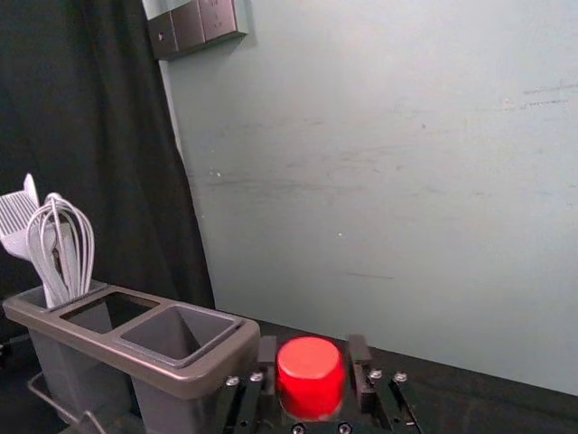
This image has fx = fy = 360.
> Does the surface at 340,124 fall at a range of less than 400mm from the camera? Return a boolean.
false
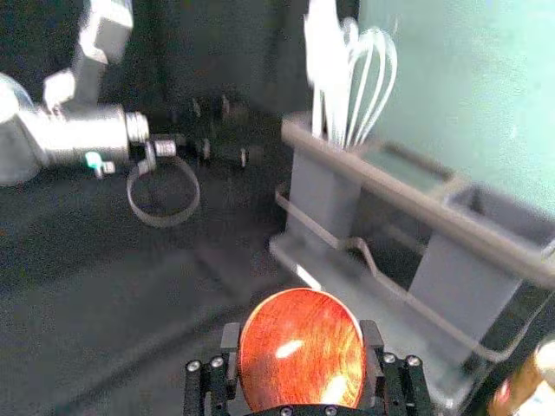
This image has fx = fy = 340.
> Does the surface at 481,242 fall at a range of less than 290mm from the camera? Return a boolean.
true
